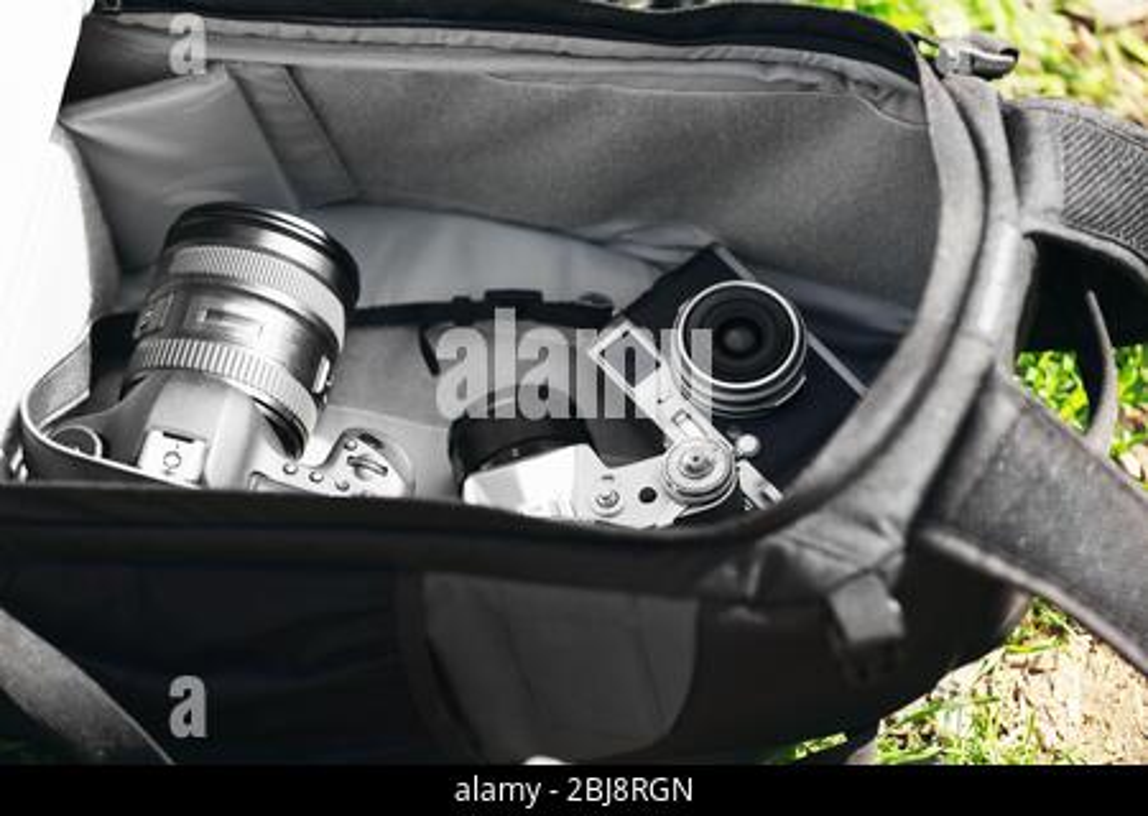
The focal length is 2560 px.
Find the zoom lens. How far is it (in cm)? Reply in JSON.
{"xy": [251, 309], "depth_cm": 114.6}
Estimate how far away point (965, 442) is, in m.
0.963
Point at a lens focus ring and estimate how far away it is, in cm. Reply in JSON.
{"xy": [230, 371], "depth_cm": 113.0}
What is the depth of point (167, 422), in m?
1.118
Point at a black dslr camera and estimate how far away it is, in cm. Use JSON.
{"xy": [235, 368], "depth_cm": 113.1}
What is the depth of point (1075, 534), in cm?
97.5
